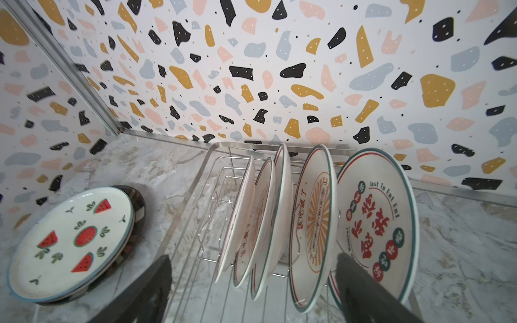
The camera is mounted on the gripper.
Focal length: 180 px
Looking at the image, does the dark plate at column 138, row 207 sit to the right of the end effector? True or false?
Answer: false
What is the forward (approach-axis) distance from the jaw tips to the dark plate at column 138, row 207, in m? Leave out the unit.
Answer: 0.257
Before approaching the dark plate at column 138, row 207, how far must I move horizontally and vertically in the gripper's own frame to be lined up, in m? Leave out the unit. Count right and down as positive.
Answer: -0.266, 0.182
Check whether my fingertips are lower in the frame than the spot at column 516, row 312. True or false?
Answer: false
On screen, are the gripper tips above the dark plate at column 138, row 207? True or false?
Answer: false
